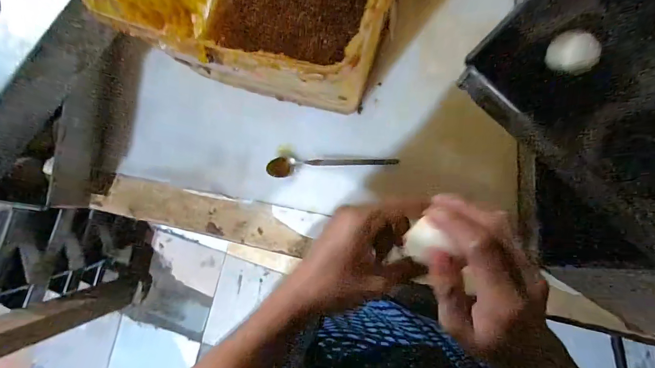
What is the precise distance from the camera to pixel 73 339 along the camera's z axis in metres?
1.522

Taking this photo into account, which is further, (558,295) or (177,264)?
(177,264)

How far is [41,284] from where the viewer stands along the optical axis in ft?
4.145

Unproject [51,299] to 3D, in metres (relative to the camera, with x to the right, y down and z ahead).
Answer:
(-1.090, 0.457, 1.310)

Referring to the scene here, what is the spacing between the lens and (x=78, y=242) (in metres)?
1.362

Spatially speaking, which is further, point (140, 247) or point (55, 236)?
point (140, 247)

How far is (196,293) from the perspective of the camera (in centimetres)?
151.3

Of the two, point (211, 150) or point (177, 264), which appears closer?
point (211, 150)

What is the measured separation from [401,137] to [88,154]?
47.0 centimetres

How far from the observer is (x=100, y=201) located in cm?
53.9

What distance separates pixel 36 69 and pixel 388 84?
442 millimetres

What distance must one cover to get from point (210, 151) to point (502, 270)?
42.4 centimetres

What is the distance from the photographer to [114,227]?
148.5 centimetres

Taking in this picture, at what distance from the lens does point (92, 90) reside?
0.474 meters

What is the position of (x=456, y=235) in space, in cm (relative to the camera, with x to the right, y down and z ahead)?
(9.1, 3.6, 23.5)

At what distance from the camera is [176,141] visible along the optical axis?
20.27 inches

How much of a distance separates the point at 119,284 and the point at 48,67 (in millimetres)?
1443

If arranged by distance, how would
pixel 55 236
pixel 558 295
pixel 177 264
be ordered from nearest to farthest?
pixel 558 295 → pixel 55 236 → pixel 177 264

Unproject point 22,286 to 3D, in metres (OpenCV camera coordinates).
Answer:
(-1.096, 0.370, 1.191)

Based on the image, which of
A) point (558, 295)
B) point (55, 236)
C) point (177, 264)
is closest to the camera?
point (558, 295)

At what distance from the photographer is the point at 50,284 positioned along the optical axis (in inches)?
51.00

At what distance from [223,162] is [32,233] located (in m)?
1.145

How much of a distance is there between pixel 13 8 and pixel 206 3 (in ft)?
0.912
